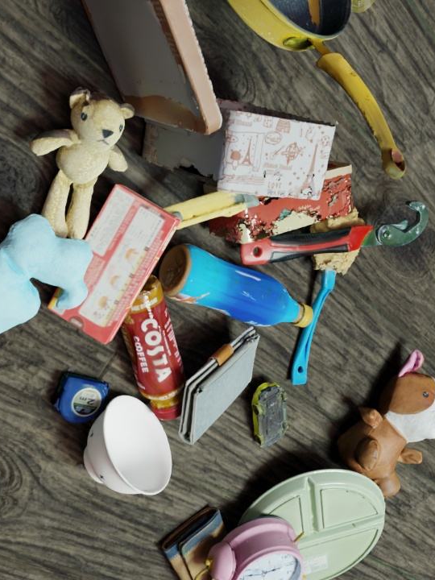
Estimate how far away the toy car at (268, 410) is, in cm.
99.9
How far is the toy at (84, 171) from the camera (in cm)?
73.4
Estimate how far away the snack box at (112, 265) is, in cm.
77.2
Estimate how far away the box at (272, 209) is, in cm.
86.9
